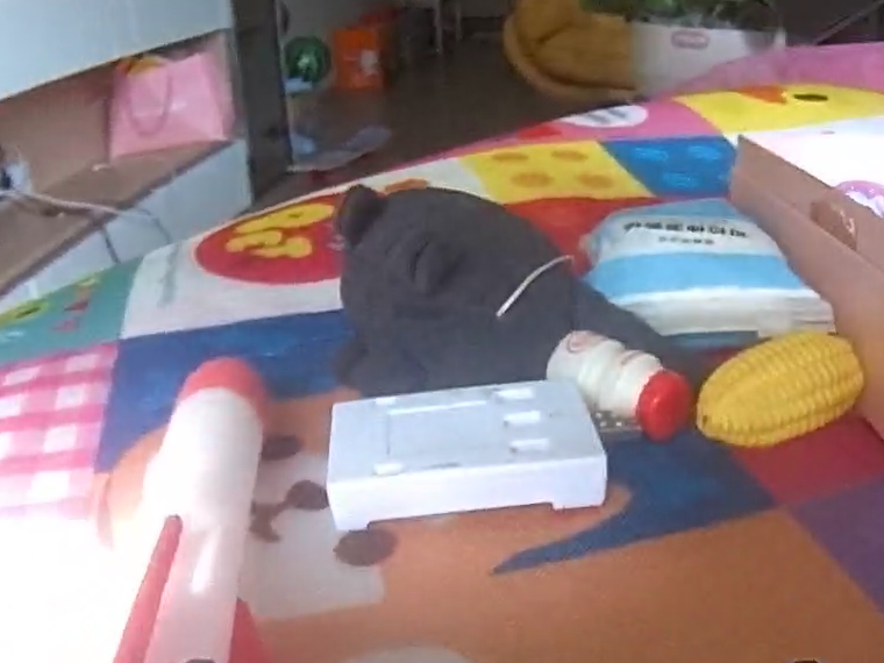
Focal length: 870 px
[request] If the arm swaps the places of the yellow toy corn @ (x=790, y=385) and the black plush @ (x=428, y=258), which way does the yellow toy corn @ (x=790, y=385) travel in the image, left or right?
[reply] left
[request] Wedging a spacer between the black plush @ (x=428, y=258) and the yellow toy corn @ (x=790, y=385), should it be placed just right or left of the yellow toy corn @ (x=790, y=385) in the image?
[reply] left
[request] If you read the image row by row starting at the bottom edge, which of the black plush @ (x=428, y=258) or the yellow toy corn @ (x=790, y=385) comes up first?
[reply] the yellow toy corn
